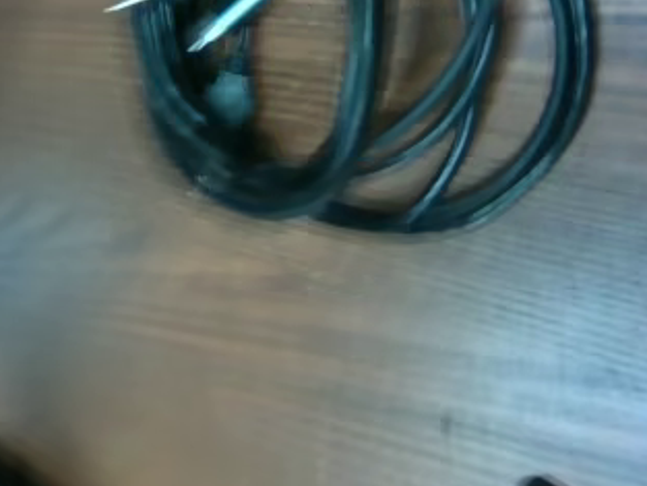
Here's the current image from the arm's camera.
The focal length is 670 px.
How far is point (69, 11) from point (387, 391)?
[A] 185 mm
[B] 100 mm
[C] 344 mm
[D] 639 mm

A

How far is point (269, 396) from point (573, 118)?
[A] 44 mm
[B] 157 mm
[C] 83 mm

B

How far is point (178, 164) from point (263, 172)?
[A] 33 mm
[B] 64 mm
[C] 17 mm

A

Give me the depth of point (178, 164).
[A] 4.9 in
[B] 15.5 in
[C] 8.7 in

C

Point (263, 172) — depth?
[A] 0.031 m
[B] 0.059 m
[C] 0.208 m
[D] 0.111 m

C

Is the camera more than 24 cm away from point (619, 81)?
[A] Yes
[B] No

B

